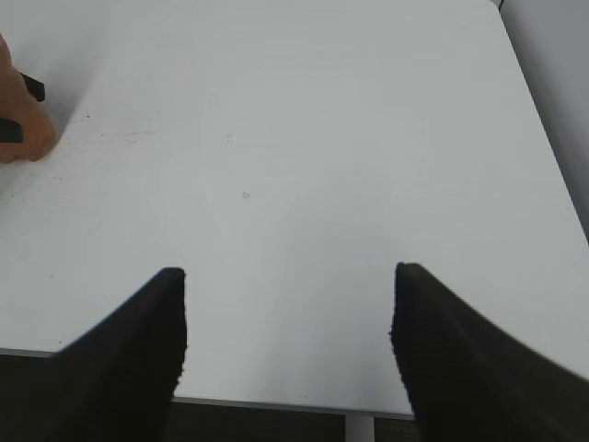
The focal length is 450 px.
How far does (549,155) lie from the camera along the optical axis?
0.469m

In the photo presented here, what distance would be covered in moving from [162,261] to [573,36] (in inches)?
19.50

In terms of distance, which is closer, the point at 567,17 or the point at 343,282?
the point at 343,282

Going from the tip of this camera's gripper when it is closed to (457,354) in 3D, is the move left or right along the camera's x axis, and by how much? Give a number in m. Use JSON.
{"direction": "right", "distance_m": 0.030}

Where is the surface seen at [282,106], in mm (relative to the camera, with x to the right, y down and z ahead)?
(-16, -111, 508)

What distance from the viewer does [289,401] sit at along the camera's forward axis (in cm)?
32.3

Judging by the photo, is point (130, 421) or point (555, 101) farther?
point (555, 101)

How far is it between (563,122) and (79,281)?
51.1 cm

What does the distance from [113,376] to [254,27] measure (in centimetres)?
58.8

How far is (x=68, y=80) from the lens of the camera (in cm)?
52.9

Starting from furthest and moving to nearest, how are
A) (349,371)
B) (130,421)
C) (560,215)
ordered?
(560,215) > (349,371) > (130,421)

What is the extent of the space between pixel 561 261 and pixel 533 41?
32.2 centimetres

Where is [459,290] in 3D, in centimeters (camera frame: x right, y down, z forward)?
(13.5, 7.1, 37.6)

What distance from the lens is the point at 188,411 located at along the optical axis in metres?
0.347

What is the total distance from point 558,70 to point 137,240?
0.492m

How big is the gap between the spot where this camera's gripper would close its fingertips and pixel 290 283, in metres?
0.260

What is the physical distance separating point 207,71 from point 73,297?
0.994 feet

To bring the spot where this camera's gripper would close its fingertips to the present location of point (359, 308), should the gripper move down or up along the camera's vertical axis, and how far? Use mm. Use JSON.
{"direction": "down", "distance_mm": 59}

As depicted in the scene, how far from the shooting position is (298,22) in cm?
60.8

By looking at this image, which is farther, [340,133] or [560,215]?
[340,133]

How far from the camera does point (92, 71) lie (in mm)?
539

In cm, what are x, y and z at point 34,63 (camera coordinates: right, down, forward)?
(-31.4, -16.8, 54.5)

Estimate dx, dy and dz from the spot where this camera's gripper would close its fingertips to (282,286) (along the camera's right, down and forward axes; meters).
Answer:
(-0.010, 0.043, 0.254)

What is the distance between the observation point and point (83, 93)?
0.516m

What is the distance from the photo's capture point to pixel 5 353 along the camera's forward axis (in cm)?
34.3

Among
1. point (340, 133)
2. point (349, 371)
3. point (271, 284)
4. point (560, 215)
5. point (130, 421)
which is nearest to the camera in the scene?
point (130, 421)

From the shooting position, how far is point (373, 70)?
0.550m
